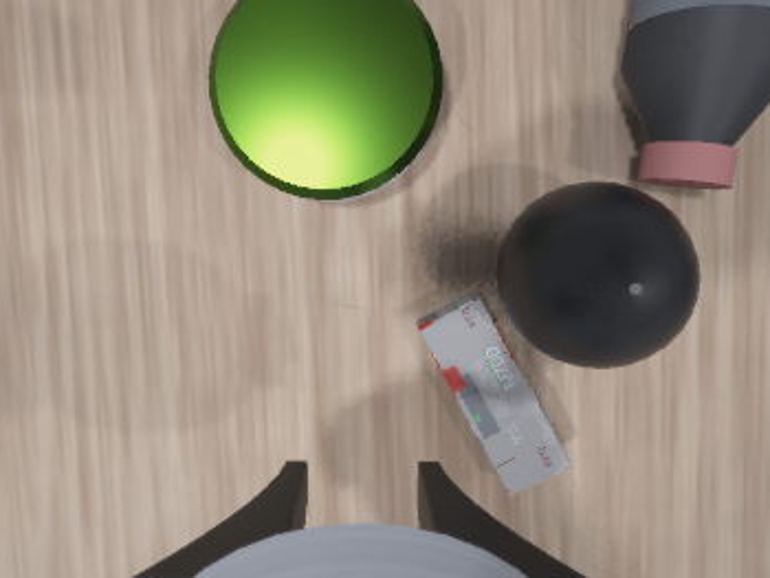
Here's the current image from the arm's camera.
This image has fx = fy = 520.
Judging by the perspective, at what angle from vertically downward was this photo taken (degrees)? 9 degrees
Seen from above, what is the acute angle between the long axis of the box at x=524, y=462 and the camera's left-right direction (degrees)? 61 degrees
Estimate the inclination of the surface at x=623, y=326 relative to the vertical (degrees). 68 degrees
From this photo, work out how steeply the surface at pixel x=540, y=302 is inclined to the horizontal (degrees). 51 degrees
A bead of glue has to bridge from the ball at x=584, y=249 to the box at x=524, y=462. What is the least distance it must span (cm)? 0.8 centimeters
